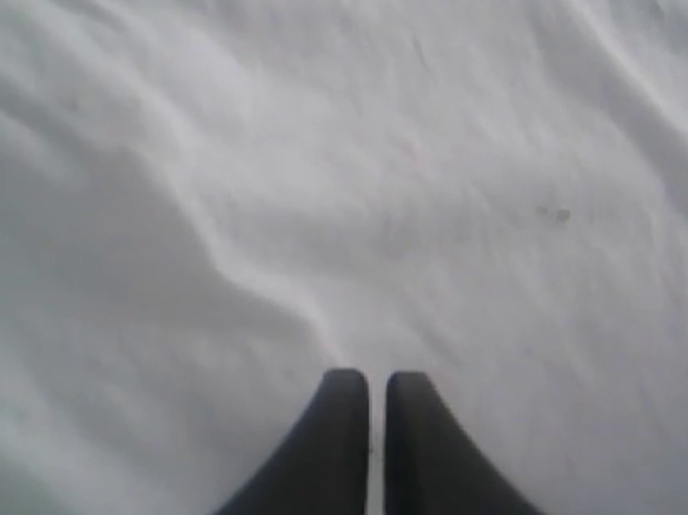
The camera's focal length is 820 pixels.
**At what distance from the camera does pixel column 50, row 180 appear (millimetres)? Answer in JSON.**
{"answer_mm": 179}

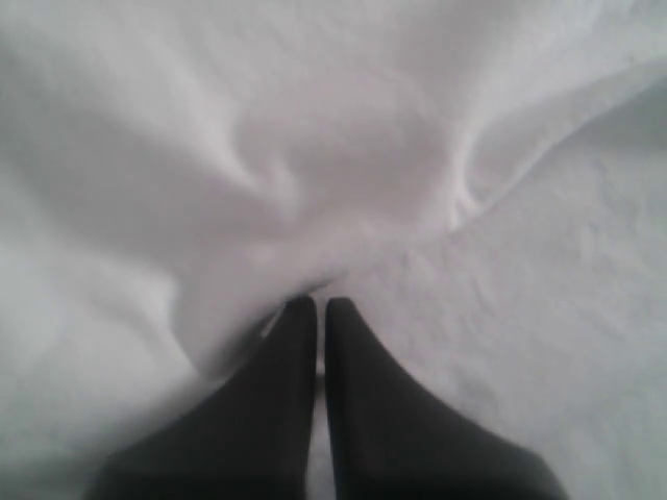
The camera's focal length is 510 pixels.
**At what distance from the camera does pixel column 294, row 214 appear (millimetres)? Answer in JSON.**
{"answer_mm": 134}

